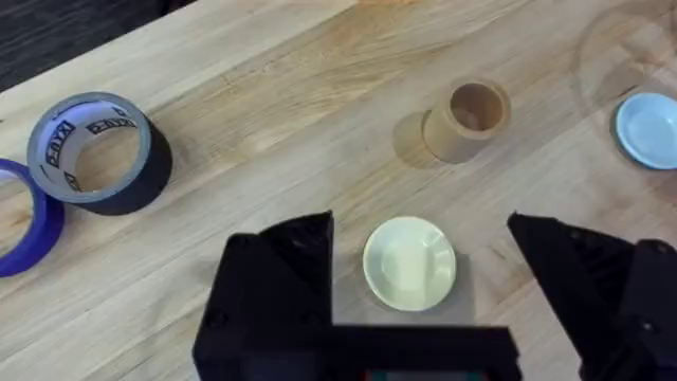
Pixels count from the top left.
the yellow plate seen at <408, 264> camera range:
13.1 inches
point <62, 88> depth (from camera):
14.3 inches
point <578, 360> depth from viewpoint:
12.8 inches
depth of point <406, 280>:
13.0 inches
point <98, 119>/point <201, 16> farther from lens:
Point <201, 16>
point <110, 347> distance from lens:
12.2 inches
point <659, 101> distance to camera:
15.0 inches
the yellow plate seen at <408, 264>–point <406, 280> distance:
0.6 inches
